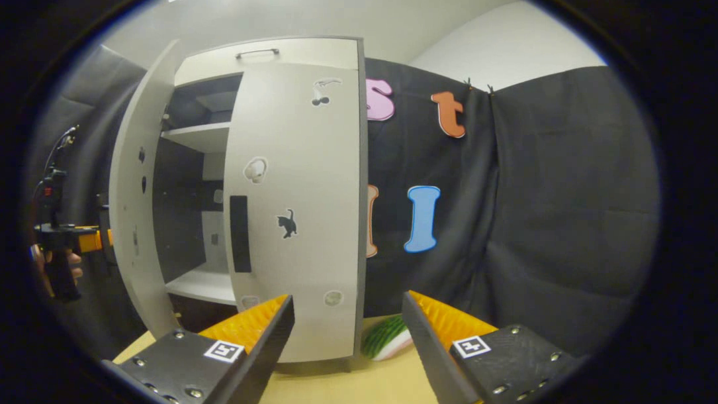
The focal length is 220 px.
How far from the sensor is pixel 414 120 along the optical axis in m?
0.812

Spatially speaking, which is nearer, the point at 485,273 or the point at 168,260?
the point at 168,260

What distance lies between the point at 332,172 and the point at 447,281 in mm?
862

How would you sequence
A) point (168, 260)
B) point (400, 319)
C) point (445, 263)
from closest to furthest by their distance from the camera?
1. point (168, 260)
2. point (400, 319)
3. point (445, 263)

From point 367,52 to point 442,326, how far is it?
2460 mm

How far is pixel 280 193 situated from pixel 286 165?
5.8 centimetres

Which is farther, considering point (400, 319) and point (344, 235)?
point (400, 319)

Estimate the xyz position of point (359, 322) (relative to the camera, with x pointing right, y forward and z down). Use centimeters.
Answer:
(0.5, 42.5, 32.0)

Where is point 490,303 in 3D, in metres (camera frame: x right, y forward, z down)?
(0.708, 0.839, 0.588)

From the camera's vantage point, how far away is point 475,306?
0.924 m

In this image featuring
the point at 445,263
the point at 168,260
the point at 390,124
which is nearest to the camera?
the point at 168,260

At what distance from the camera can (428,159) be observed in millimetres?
839

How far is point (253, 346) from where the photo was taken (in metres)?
0.069

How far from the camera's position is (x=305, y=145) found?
37.7 centimetres

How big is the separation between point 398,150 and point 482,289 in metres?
0.921

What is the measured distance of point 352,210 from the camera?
1.342 ft

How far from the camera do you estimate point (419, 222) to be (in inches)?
33.33

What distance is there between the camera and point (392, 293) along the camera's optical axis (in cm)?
84.6

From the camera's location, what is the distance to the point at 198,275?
1.494 feet

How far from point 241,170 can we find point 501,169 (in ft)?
3.617

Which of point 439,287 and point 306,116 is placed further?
point 439,287

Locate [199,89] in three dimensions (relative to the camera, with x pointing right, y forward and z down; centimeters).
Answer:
(-42.8, 37.7, -36.0)

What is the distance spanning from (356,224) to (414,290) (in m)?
0.664
